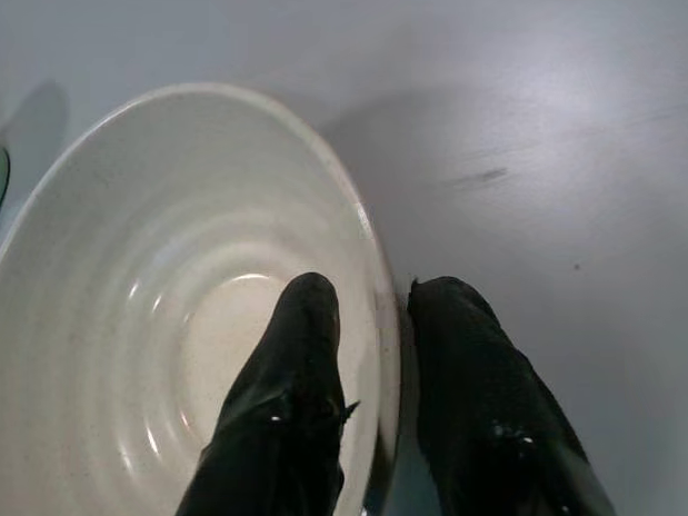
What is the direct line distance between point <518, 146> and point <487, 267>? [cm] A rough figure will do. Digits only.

3

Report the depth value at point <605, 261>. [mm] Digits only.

106

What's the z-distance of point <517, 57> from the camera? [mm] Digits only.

129

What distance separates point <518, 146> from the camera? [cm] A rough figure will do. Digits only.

12

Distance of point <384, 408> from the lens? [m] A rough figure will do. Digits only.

0.08

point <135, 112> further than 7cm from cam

Yep

